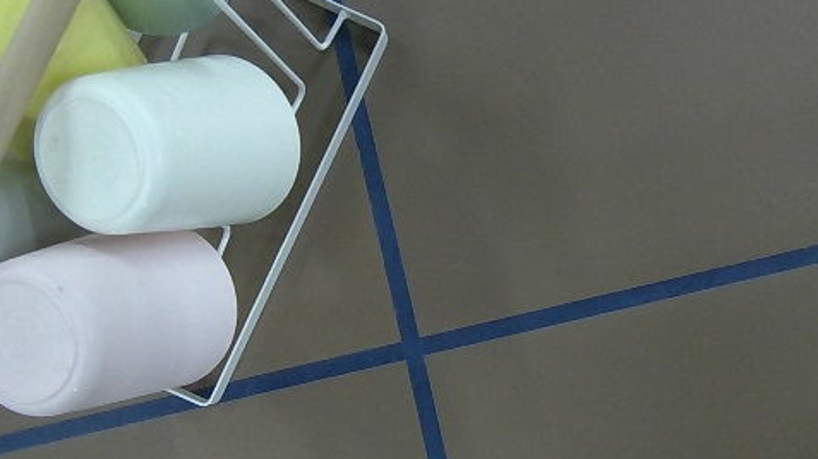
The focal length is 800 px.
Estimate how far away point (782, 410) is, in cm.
42.2
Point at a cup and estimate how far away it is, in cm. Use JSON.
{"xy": [86, 322], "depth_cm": 27.6}
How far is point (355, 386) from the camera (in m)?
0.433
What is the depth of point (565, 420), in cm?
42.7
